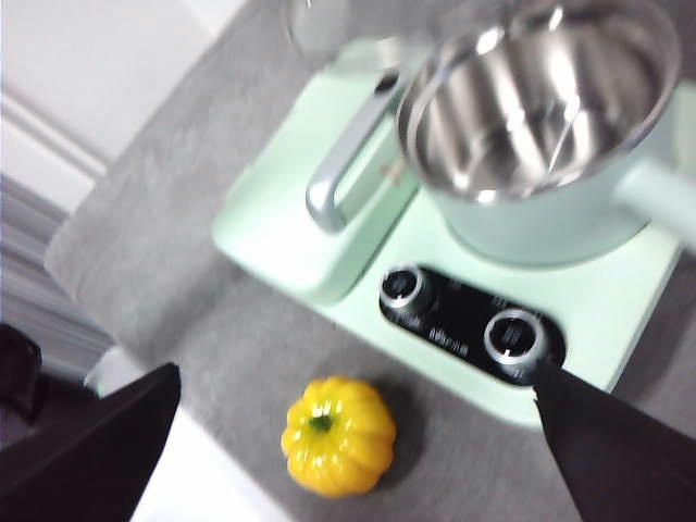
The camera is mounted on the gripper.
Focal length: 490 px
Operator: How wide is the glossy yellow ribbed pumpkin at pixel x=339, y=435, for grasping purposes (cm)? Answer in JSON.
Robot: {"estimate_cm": 7.5}
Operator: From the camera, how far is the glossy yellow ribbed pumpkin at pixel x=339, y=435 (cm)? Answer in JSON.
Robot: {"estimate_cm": 32.8}
